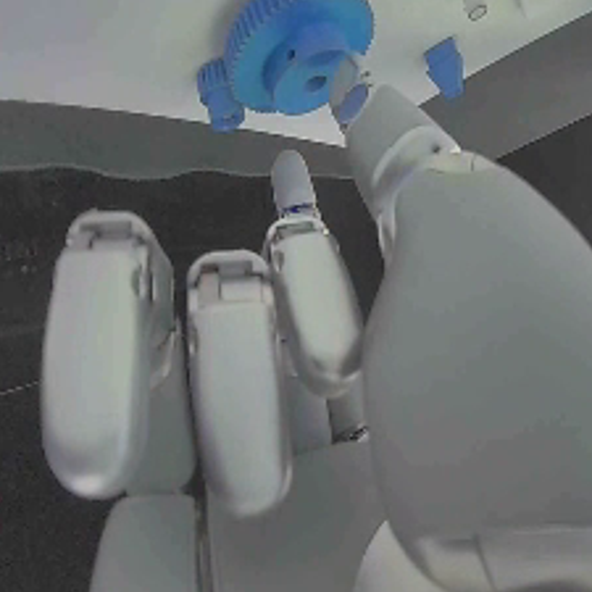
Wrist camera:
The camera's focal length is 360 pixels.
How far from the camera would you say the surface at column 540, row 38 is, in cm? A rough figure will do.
It's about 17 centimetres away.
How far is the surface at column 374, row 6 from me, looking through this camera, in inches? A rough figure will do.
Close to 5 inches.
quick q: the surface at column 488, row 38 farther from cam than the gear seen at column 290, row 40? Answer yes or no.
yes
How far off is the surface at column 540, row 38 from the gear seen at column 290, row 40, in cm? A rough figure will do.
approx 19 centimetres
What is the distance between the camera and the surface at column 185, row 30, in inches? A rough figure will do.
5 inches.
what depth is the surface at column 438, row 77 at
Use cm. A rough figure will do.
Maybe 17 centimetres.
